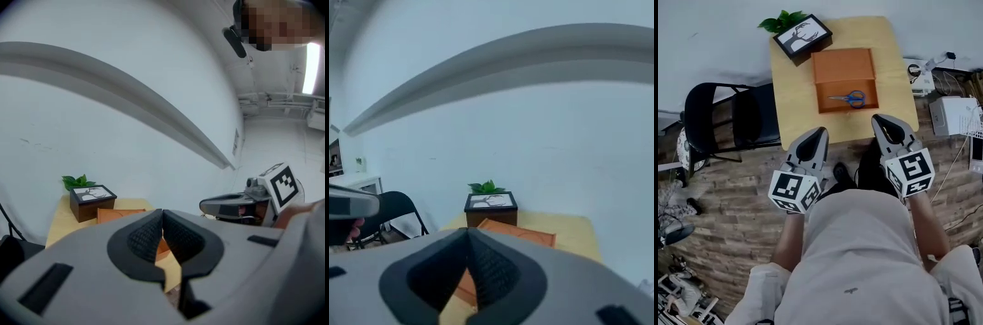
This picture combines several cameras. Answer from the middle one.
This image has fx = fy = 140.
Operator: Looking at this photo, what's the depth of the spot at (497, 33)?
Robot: 43.2 centimetres
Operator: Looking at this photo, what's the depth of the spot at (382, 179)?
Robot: 138.9 centimetres
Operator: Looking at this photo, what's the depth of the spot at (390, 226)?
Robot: 159.0 centimetres
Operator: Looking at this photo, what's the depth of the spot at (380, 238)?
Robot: 98.5 centimetres
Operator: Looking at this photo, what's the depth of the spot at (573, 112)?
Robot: 53.5 centimetres
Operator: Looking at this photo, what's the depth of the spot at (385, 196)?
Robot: 76.8 centimetres
